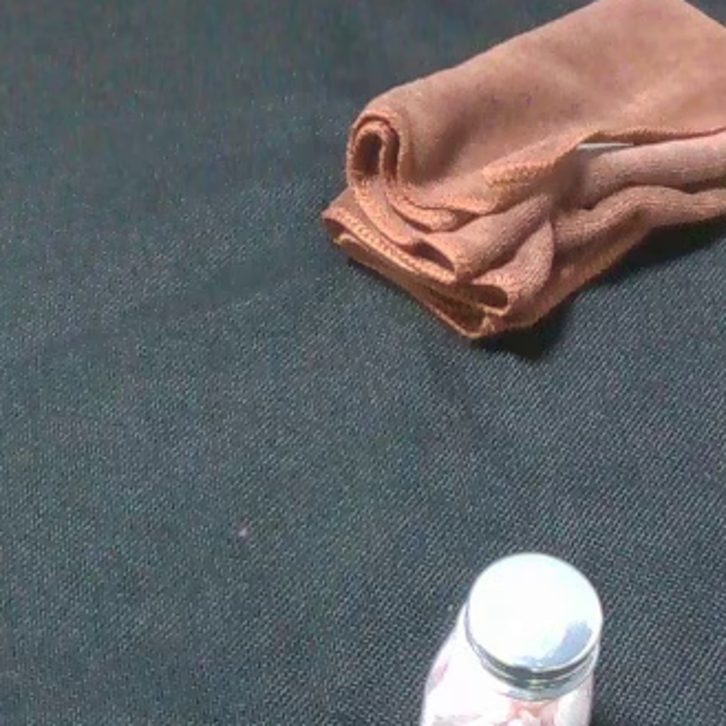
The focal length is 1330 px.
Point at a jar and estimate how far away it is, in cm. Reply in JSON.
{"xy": [508, 700], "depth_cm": 31.0}
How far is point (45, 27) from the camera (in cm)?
54.2
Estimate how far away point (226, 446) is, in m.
0.432
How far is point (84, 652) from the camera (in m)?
0.393
